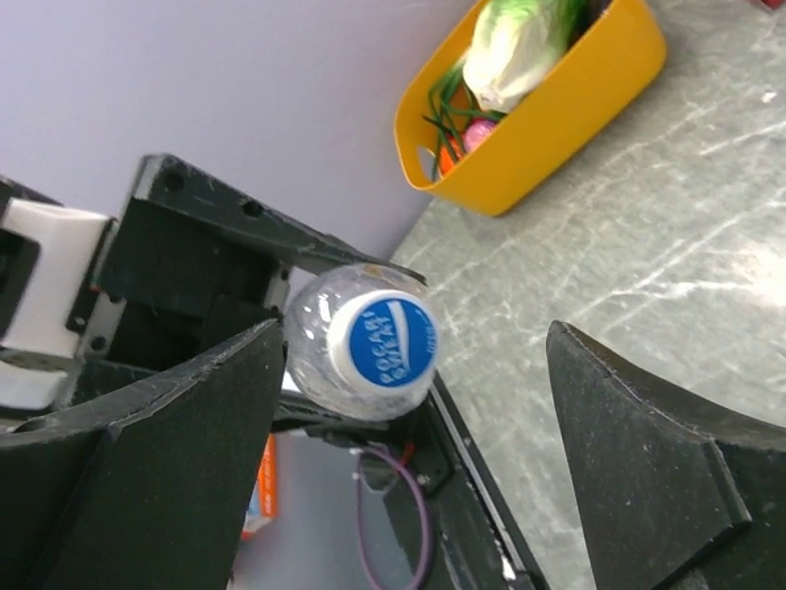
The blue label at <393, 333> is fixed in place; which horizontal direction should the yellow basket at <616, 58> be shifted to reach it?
Left
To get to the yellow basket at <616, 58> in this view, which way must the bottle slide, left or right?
Right
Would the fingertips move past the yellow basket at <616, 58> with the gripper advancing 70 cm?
Yes
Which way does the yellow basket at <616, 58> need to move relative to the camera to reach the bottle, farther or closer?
Closer
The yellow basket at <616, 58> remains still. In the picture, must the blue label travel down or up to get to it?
Up
